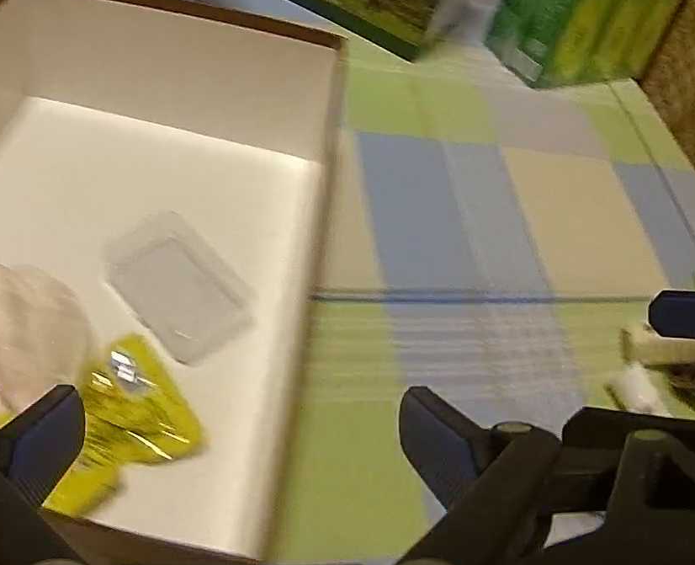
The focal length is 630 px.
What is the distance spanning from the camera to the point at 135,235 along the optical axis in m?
0.40

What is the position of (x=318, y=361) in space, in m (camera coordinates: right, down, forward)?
(-0.018, 0.049, 0.389)

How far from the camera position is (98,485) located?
289mm

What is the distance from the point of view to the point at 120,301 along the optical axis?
371 mm

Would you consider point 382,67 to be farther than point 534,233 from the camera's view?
Yes

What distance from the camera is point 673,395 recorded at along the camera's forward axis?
17.86 inches

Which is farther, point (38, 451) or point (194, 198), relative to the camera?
point (194, 198)

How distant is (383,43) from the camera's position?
621 mm

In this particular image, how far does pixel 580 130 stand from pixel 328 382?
435 millimetres

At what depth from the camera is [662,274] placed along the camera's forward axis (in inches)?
21.18

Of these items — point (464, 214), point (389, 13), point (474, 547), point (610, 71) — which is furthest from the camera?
point (610, 71)

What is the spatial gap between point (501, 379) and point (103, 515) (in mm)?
268

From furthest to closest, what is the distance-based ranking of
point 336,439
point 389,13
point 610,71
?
point 610,71
point 389,13
point 336,439

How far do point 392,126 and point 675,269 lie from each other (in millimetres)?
307

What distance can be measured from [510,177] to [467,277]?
0.14 metres

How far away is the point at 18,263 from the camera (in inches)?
14.29

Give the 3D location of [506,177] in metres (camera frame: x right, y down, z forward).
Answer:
(0.146, -0.093, 0.552)

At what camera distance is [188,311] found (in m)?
0.38

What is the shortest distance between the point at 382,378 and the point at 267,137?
0.21 meters

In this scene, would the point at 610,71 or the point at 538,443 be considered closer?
the point at 538,443

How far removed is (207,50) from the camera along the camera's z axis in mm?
413

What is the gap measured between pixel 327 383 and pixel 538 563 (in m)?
0.32

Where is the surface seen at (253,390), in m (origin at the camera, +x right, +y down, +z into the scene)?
(-0.054, 0.063, 0.362)
